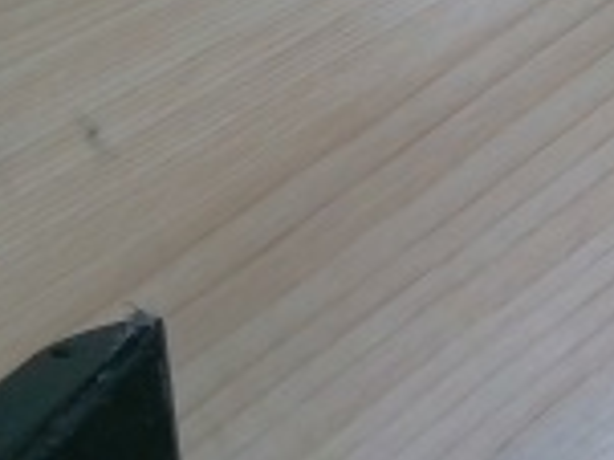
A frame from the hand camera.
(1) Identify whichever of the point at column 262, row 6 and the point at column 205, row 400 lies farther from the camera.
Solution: point at column 262, row 6
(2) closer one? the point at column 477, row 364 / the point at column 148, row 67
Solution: point at column 477, row 364
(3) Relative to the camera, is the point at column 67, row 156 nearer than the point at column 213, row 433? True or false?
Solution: false
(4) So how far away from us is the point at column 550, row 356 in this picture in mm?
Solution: 155
